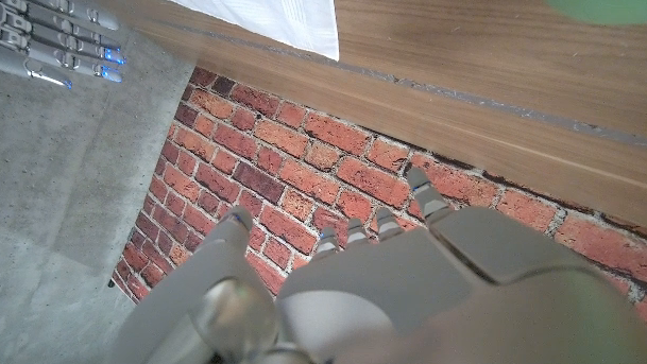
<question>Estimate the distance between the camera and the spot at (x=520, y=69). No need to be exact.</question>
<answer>Approximately 210 mm</answer>
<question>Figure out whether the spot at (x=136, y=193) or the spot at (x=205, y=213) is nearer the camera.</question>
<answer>The spot at (x=205, y=213)</answer>
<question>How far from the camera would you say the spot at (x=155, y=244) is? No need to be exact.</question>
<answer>Approximately 846 mm</answer>
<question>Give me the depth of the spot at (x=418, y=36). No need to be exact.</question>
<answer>Approximately 227 mm</answer>
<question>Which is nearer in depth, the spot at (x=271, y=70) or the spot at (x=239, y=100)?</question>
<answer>The spot at (x=271, y=70)</answer>
